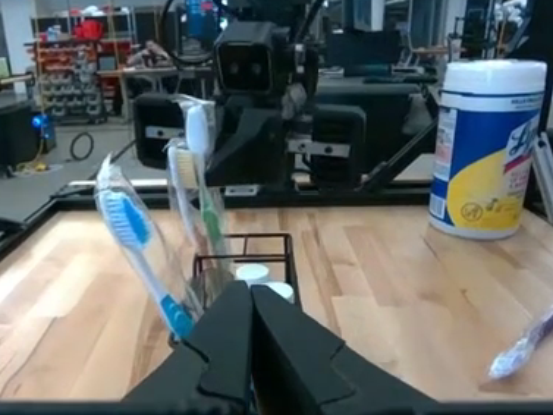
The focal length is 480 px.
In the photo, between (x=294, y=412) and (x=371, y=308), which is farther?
(x=371, y=308)

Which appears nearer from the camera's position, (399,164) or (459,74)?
(459,74)

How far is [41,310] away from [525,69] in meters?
0.56

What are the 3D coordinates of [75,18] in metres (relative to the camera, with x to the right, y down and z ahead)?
(-1.874, -1.771, 4.231)

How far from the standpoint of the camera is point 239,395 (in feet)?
0.20

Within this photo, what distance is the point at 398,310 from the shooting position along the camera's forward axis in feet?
1.50

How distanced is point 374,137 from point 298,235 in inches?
17.81

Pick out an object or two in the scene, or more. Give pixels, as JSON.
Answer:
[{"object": "wrapped blue toothbrush", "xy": [135, 238]}]

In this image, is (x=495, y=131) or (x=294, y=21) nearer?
(x=294, y=21)

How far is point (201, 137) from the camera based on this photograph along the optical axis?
30.1 cm

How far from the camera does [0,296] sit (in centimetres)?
44.9

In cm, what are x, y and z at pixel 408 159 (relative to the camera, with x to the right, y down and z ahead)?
(18.6, -7.0, 72.4)

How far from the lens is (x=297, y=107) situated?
1.201 ft

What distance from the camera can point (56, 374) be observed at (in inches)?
13.43

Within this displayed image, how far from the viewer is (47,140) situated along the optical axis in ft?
11.26

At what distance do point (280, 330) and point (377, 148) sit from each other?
3.098 ft

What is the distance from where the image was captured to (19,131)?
3230 mm

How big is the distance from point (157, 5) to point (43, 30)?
1.10 meters
